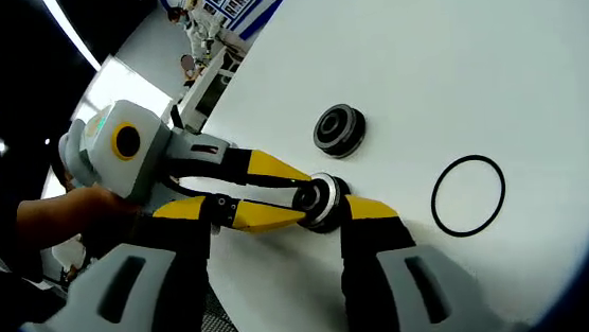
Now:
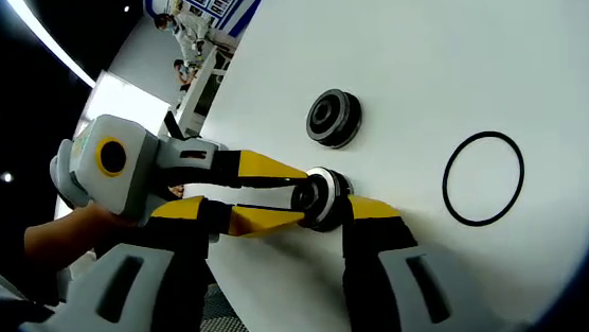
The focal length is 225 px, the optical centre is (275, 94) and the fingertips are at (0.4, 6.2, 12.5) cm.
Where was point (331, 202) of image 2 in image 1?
[331, 205]
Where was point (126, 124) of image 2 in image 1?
[143, 112]
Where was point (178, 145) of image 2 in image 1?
[190, 139]
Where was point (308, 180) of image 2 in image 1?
[311, 184]
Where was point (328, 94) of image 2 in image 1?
[337, 108]
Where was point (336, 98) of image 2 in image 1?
[344, 112]
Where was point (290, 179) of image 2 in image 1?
[295, 181]
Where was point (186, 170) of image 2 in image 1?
[196, 163]
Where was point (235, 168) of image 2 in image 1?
[245, 165]
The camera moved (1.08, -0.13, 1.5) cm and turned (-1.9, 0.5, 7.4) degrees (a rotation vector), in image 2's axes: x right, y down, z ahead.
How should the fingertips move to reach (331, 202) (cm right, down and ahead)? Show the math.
Match in image 1: (331, 205)
Lens distortion: large, but it has little effect on this depth
Without the rotation = (331, 205) rotated by (1.9, -0.5, -7.4) degrees = (341, 188)
Shift in y = 188 - 202 = -14 px
Pixels from centre = 188 - 94 = 94 px
Depth = (focal length * move down - pixels from centre * move ahead) / shift = (225 * (-0.13) - 94 * 1.5) / (-14) = (-29.25 - 141) / (-14) = -170.25 / (-14) = 12.2 cm
Right of the camera ≈ 3.4 cm
Down from the camera ≈ 6.6 cm
Offset = (right, down, depth) - fingertips = (3.4, 6.6, 12.2) - (0.4, 6.2, 12.5) = (3.0, 0.4, -0.3) cm
Between the fingers? maybe
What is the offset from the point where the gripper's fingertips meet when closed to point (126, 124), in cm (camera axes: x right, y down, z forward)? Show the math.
Match in image 1: (143, 112)
Lens distortion: too large to triangulate
Depth ≈ 15.0 cm
Right of the camera ≈ -11.9 cm
Down from the camera ≈ 2.4 cm
Offset = (right, down, depth) - fingertips = (-11.9, 2.4, 15.0) - (0.4, 6.2, 12.5) = (-12.3, -3.8, 2.5) cm
Between the fingers? no
